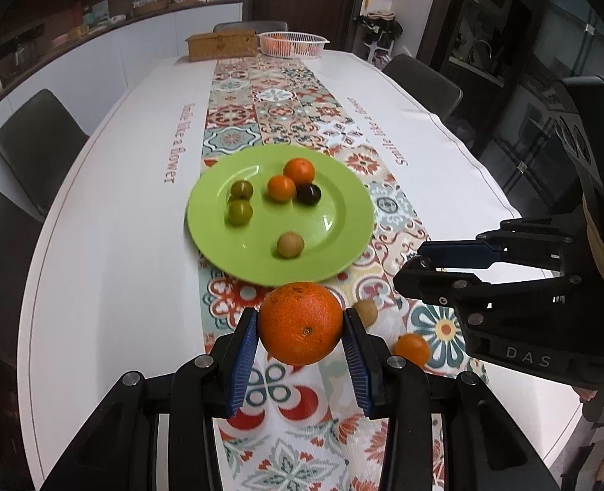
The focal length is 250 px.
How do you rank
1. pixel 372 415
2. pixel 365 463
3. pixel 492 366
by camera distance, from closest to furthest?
pixel 372 415 → pixel 365 463 → pixel 492 366

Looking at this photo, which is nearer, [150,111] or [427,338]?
[427,338]

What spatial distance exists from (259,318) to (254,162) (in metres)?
0.267

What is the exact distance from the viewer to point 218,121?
42.1cm

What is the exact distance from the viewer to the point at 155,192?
1.010ft

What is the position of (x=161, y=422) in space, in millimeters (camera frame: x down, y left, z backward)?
(160, 127, -160)

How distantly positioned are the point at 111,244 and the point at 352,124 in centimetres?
46.3

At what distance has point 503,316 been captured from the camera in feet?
0.256

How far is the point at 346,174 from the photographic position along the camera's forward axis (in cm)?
33.1

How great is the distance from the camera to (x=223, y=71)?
60.7 cm

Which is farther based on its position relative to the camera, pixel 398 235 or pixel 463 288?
pixel 398 235

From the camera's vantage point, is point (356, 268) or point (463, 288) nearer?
point (463, 288)

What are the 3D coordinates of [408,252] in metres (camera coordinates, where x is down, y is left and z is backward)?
(0.009, -0.133, -0.295)

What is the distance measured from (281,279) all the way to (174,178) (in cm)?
22.9

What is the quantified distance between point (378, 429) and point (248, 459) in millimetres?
119

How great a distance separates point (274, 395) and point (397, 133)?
1.671ft

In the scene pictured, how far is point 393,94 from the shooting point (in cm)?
61.8

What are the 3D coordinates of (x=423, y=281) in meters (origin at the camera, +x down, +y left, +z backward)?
(0.020, -0.069, -0.130)

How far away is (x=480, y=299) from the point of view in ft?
0.301

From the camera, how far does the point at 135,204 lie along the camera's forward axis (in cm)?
29.3

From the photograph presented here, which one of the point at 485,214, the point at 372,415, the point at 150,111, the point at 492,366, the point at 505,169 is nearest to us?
the point at 372,415

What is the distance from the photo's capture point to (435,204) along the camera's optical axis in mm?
354

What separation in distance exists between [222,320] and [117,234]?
18.8 centimetres
